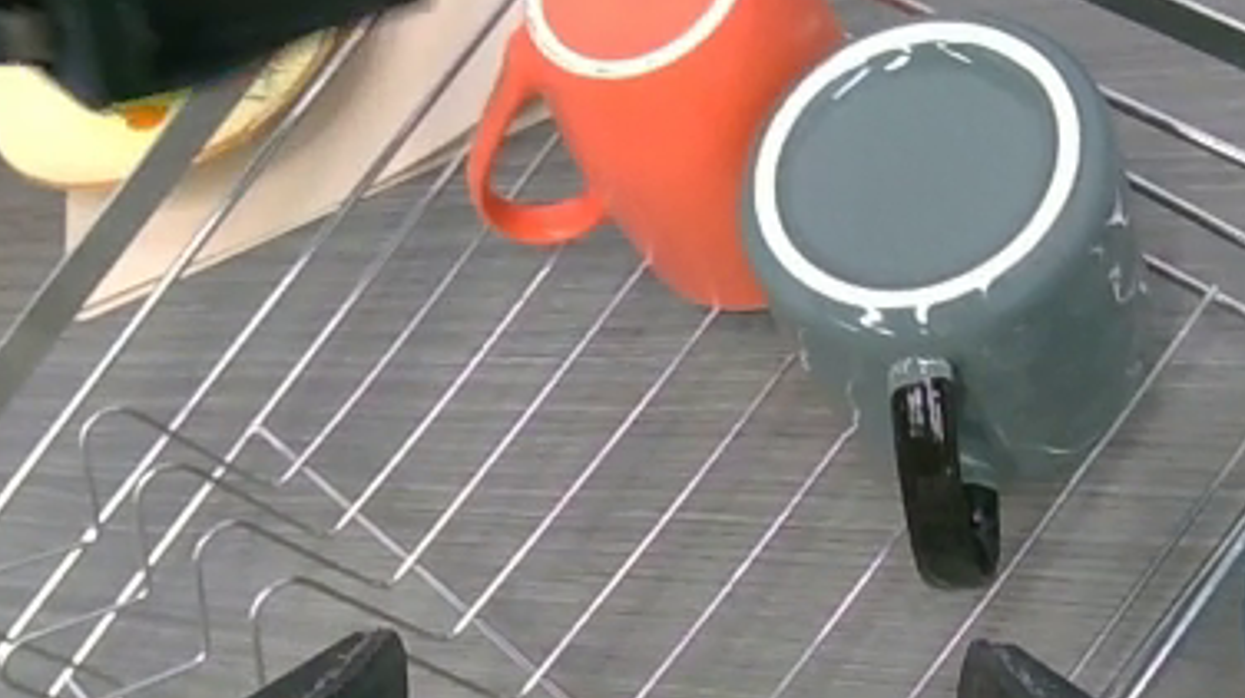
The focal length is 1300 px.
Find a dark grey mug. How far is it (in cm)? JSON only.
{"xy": [942, 249], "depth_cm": 27.0}
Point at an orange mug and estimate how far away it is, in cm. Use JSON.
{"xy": [677, 18], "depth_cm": 29.5}
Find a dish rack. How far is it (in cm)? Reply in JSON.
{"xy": [736, 607], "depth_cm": 38.4}
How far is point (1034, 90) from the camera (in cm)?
27.2
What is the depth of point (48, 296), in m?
0.37
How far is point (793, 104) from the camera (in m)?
0.29
